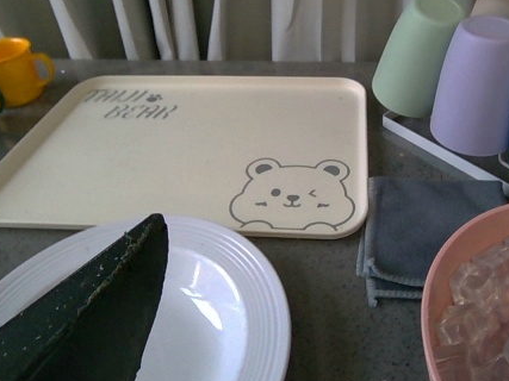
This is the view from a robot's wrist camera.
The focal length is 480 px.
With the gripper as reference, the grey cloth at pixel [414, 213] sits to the right.
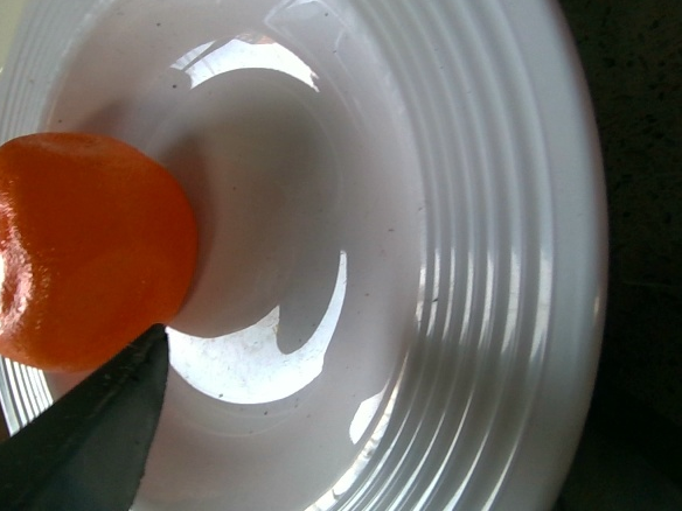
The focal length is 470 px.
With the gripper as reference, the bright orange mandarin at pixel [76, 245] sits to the left.
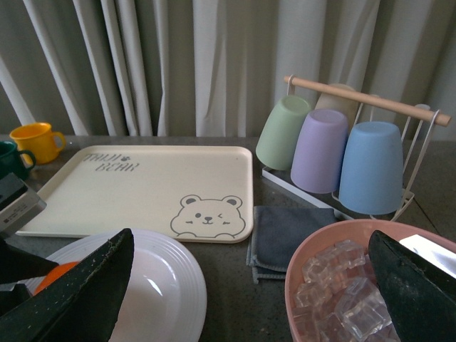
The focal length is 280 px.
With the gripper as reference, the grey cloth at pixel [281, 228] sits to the right.
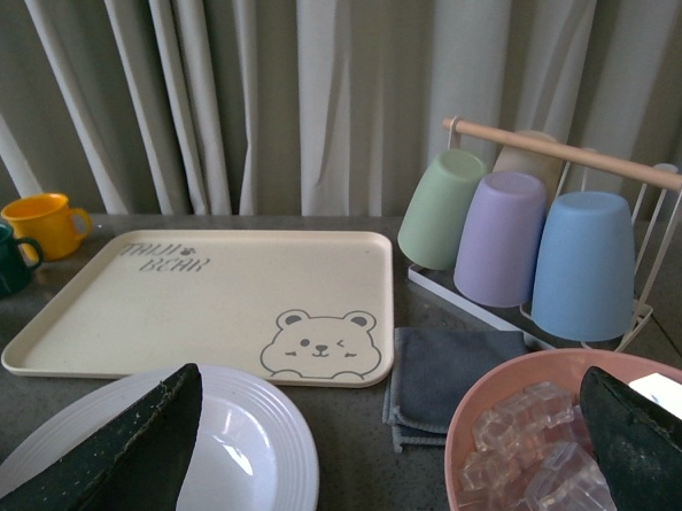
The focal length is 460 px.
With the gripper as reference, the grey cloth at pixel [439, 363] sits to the right.
